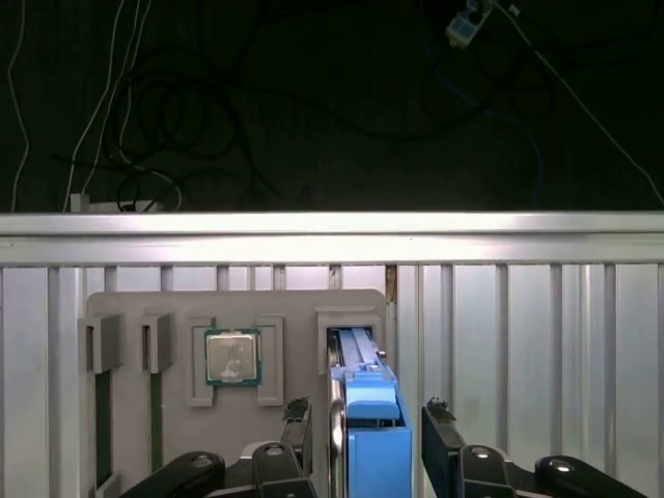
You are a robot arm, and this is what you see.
Can you estimate how far the disk at (372, 442) is from pixel (482, 379)? I need it in inches. 7.5 inches
Of the disk at (372, 442) and the grey tray at (135, 305), which has the smaller depth? I'd say the disk.
What's the range from the camera to the ribbed metal counter at (520, 333)? I need it in inches. It's roughly 11.6 inches from the lens.
Compare the depth of pixel (338, 238) and pixel (547, 184); which is closer to the camera? Pixel (338, 238) is nearer.
Camera distance of the square chip at (231, 358)? I need it in inches. Depth: 10.6 inches.
